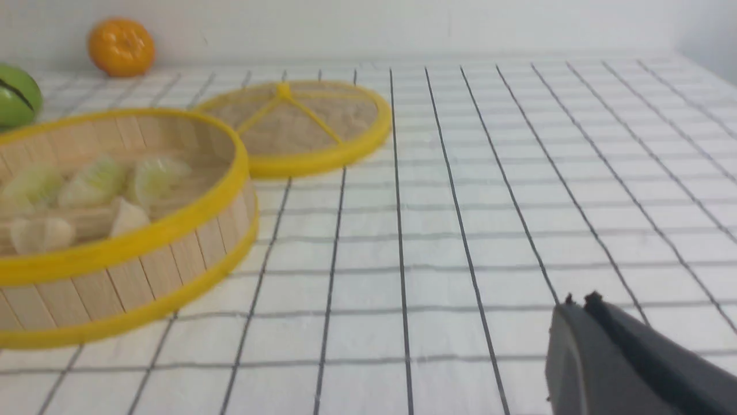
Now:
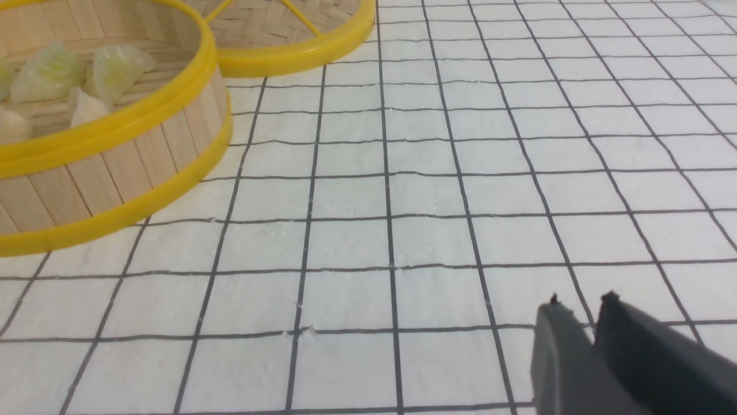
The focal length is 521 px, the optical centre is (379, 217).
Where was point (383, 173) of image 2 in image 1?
[399, 266]
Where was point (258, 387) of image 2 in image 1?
out of view
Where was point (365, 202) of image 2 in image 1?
[382, 295]
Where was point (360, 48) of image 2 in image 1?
[377, 151]
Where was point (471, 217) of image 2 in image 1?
[483, 309]
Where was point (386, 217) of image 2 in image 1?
[401, 308]
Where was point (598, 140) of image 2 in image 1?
[604, 236]
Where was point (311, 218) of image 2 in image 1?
[330, 310]
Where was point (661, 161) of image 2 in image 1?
[666, 256]
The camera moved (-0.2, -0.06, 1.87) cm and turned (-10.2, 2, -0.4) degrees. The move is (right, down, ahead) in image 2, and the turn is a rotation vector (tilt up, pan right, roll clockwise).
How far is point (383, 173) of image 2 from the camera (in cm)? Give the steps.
Same point in image 1: (399, 266)
Lens distortion: small
Corrected for the turn = (399, 266) rotated by (10.2, -2, 0.4) degrees = (381, 173)
Shift in x = 381 - 383 = -2 px, too small to triangulate
Depth by eye: about 33.6 cm
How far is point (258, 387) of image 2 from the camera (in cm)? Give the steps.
Same point in image 1: out of view, so can't triangulate
Depth by eye: about 22.9 cm
